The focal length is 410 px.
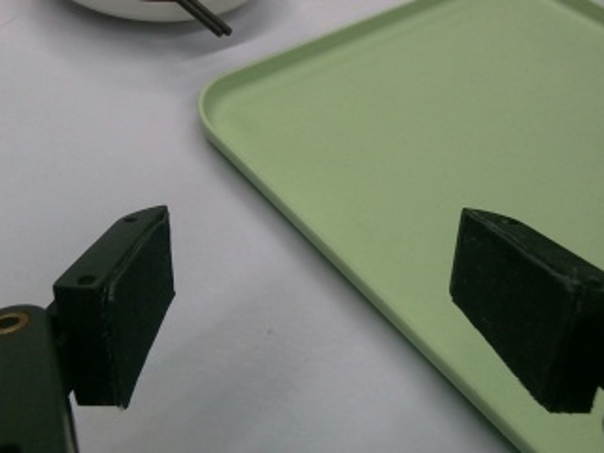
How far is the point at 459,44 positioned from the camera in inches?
12.64

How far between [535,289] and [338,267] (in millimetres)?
107

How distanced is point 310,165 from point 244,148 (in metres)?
0.036

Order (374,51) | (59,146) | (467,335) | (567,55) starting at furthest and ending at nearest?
(567,55)
(374,51)
(59,146)
(467,335)

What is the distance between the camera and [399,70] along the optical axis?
0.283 m

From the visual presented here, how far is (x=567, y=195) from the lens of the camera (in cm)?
24.4

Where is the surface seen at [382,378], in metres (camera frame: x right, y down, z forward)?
(0.031, 0.060, 0.164)

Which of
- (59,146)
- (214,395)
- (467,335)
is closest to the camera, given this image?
(214,395)

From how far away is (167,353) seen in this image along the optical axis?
152mm

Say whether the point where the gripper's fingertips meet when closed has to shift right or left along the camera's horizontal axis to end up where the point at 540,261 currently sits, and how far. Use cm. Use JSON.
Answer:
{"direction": "right", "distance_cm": 4.2}

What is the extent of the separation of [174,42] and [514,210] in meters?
0.229

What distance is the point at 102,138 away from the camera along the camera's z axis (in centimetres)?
20.6

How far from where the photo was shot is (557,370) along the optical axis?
0.247ft

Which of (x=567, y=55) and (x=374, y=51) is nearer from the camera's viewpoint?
(x=374, y=51)

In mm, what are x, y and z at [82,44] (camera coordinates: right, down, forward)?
(-138, -114, 246)

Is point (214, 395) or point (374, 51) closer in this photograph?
point (214, 395)

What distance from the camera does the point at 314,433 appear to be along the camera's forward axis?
147 millimetres

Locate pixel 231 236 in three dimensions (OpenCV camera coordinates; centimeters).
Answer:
(-3.3, 0.5, 18.7)

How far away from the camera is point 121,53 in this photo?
247mm

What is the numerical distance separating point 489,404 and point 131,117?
215 mm

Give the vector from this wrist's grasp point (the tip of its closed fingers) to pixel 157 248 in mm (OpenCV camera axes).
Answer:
(-33, 3, -25)

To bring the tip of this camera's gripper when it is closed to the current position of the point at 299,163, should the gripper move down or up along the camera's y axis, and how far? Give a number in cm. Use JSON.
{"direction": "up", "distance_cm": 3.5}

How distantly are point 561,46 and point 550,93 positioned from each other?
0.266 feet

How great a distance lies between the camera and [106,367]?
6.7 centimetres

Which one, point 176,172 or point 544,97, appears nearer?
point 176,172

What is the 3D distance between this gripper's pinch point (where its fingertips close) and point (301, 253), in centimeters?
7.8

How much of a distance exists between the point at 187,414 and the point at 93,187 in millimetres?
113
